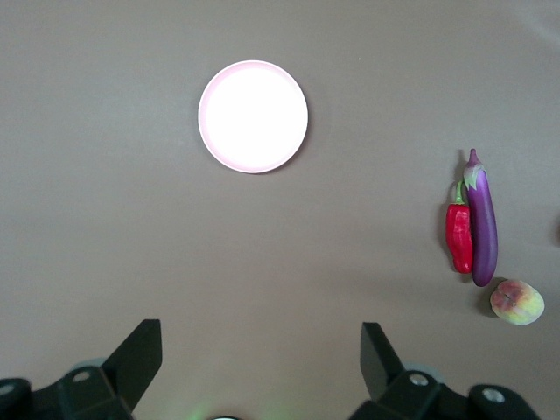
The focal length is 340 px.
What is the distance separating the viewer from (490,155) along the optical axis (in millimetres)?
622

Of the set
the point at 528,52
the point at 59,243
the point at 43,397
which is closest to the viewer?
the point at 43,397

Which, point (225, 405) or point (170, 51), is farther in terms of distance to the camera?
point (225, 405)

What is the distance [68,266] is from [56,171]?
0.19m

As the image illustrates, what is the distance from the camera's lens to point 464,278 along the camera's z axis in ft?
2.13

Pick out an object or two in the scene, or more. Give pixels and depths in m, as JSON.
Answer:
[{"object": "pink plate", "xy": [252, 116], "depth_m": 0.626}]

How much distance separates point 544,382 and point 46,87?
1125 mm

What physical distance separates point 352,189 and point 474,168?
213 millimetres

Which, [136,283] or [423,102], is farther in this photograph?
[136,283]

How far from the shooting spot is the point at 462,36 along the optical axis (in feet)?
1.97

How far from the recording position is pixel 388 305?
0.66m

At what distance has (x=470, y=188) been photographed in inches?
23.48

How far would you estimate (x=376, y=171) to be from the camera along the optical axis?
63.4 centimetres

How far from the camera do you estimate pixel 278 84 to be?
613 millimetres

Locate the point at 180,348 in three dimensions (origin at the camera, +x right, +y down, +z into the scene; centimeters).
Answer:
(-20.9, 27.7, 69.2)

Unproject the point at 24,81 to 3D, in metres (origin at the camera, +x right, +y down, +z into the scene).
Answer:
(-0.495, -0.252, 0.643)

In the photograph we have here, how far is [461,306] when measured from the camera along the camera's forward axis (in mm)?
656

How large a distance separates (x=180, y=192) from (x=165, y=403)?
44.6cm
